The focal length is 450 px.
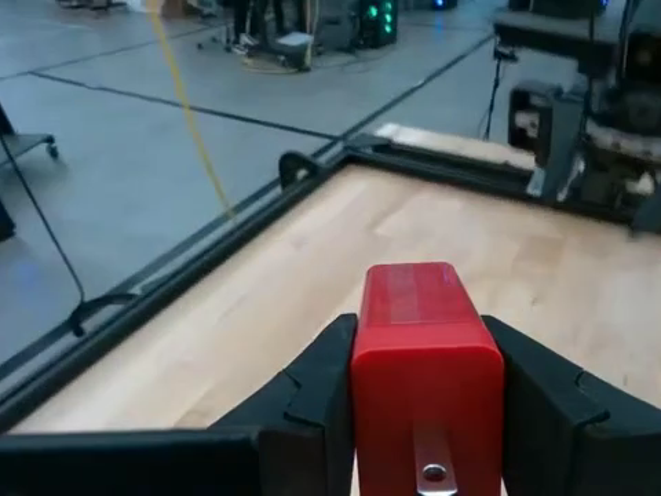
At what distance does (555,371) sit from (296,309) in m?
0.398

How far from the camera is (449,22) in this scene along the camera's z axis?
5.241 meters

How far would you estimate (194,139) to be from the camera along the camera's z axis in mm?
2947

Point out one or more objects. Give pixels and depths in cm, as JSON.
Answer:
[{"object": "red block", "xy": [426, 354], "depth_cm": 7.9}]

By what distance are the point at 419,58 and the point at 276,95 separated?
1.556 m

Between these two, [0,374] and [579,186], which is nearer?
[579,186]

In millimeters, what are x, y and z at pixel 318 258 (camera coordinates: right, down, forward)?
(-12, 12, 526)

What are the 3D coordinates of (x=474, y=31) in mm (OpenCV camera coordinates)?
(1630, -2454, 4914)

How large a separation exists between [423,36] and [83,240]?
421.5 cm

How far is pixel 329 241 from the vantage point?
0.551 meters

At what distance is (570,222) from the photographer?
1.798 ft

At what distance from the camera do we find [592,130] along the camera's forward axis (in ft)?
0.978

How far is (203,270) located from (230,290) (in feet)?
0.145

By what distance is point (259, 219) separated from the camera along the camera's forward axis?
57.8cm

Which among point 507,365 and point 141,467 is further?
point 507,365

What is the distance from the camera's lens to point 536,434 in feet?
0.229

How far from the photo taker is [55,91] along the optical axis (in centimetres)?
394.6

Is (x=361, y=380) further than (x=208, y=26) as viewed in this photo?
No
